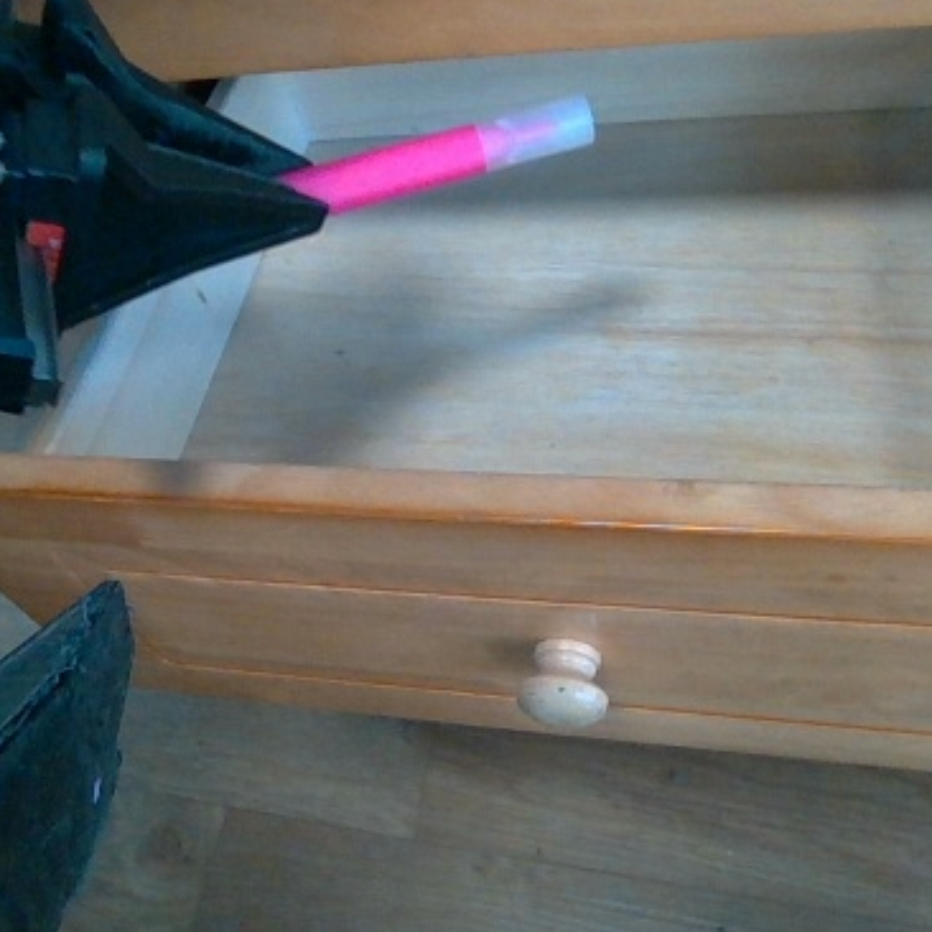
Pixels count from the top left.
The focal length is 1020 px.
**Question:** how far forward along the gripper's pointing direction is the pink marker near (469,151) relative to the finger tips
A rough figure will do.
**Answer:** Around 22cm.

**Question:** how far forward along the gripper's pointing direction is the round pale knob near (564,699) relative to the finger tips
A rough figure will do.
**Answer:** Around 11cm.

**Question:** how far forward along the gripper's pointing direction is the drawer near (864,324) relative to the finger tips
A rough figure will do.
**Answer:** Around 26cm.

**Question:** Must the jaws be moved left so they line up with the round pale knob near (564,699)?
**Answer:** No.

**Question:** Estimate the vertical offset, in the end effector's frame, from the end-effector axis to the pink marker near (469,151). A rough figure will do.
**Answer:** Down by 2cm.

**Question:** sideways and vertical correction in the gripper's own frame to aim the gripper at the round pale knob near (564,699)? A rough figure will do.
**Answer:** Right by 2cm / down by 14cm.

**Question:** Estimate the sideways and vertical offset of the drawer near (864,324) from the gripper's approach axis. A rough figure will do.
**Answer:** Right by 15cm / down by 10cm.

